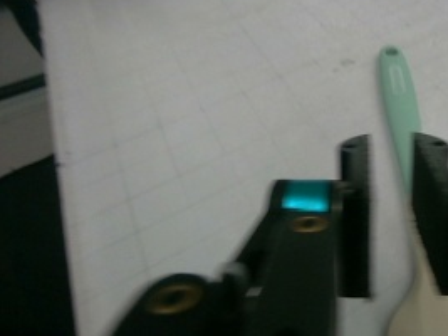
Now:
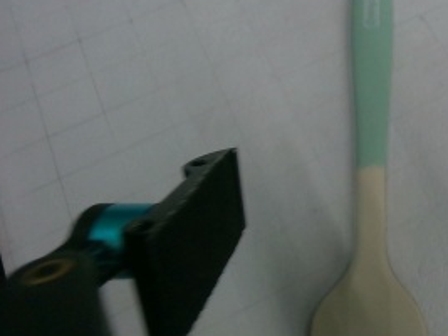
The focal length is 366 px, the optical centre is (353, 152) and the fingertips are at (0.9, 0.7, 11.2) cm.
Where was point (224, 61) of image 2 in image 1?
[280, 130]
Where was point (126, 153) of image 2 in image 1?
[197, 206]
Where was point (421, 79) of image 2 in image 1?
[447, 128]
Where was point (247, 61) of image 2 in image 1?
[300, 128]
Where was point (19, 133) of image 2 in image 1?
[103, 199]
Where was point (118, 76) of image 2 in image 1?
[191, 148]
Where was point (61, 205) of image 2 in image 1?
[136, 253]
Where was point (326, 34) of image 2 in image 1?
[363, 104]
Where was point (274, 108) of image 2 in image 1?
[326, 160]
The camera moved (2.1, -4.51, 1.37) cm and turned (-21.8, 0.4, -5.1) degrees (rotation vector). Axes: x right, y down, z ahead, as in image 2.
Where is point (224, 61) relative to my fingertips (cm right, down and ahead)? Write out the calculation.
Same point in image 1: (280, 130)
Lens distortion: small
With the camera's turn undone = (280, 130) rotated by (21.8, -0.4, 5.1) degrees = (279, -28)
Parallax in y = -28 - 61 = -89 px
Pixels from centre = -28 - 152 = -180 px
Depth = (focal length * move down - pixels from centre * move ahead) / parallax = (366 * (-4.51) - (-180) * 1.37) / (-89) = (-1650.66 - (-246.6)) / (-89) = -1404.06 / (-89) = 15.8 cm
Right of the camera = (x - centre x) * depth / focal length = (224 - 353) * 15.8 / 366 = -5.6 cm
Down from the camera = (y - centre y) * depth / focal length = (61 - 152) * 15.8 / 366 = -3.9 cm
Offset = (right, down, depth) - fingertips = (-5.6, -3.9, 15.8) - (0.9, 0.7, 11.2) = (-6.5, -4.6, 4.6) cm
Between the fingers? no
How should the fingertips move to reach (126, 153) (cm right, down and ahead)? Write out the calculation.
Same point in image 1: (197, 206)
Lens distortion: small
With the camera's turn undone = (197, 206) rotated by (21.8, -0.4, 5.1) degrees = (192, 50)
Parallax in y = 50 - 153 = -103 px
Pixels from centre = 50 - 152 = -102 px
Depth = (focal length * move down - pixels from centre * move ahead) / parallax = (366 * (-4.51) - (-102) * 1.37) / (-103) = (-1650.66 - (-139.74)) / (-103) = -1510.92 / (-103) = 14.7 cm
Right of the camera = (x - centre x) * depth / focal length = (126 - 353) * 14.7 / 366 = -9.1 cm
Down from the camera = (y - centre y) * depth / focal length = (153 - 152) * 14.7 / 366 = 0.0 cm
Offset = (right, down, depth) - fingertips = (-9.1, 0.0, 14.7) - (0.9, 0.7, 11.2) = (-10.0, -0.7, 3.5) cm
Between the fingers? no
